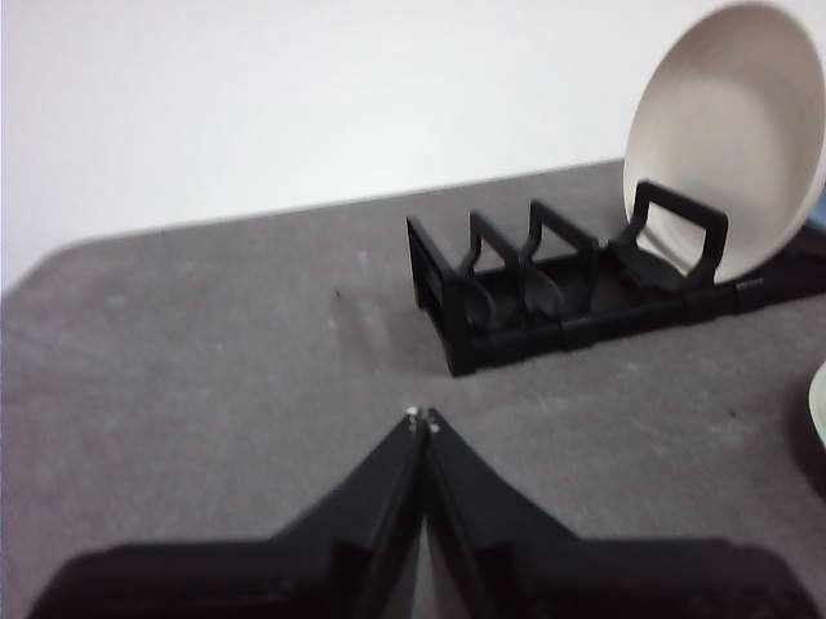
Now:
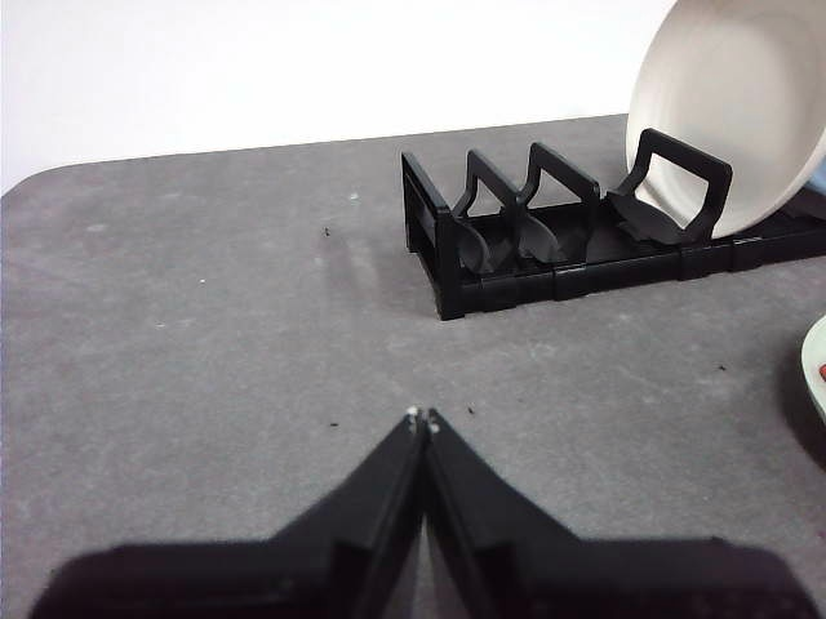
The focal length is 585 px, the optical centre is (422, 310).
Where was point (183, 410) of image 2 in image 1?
[205, 482]
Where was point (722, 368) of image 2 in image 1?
[732, 415]
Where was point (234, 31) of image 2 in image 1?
[243, 106]
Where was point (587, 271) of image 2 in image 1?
[593, 321]
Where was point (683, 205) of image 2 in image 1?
[683, 250]
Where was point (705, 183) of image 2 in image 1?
[703, 231]
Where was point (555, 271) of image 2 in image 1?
[561, 323]
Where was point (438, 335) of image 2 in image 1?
[450, 393]
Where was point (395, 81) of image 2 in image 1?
[398, 143]
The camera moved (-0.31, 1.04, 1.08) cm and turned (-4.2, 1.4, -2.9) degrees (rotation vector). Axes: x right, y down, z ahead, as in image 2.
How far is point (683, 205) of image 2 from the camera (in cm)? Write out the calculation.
Same point in image 1: (683, 250)
Lens distortion: small
With the camera's turn undone = (683, 250) rotated by (4.2, -1.4, 2.9) degrees = (672, 220)
Disparity in y = 220 - 205 = 15 px
Pixels from centre = 220 - 310 = -90 px
Depth = (focal length * move down - pixels from centre * move ahead) / disparity = (585 * 1.04 - (-90) * 1.08) / 15 = (608.4 - (-97.2)) / 15 = 705.6 / 15 = 47.0 cm
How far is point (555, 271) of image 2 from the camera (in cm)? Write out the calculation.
Same point in image 1: (561, 323)
Lens distortion: small
With the camera's turn undone = (561, 323) rotated by (4.2, -1.4, 2.9) degrees = (546, 287)
Disparity in y = 287 - 271 = 16 px
Pixels from centre = 287 - 310 = -23 px
Depth = (focal length * move down - pixels from centre * move ahead) / disparity = (585 * 1.04 - (-23) * 1.08) / 16 = (608.4 - (-24.84)) / 16 = 633.24 / 16 = 39.6 cm
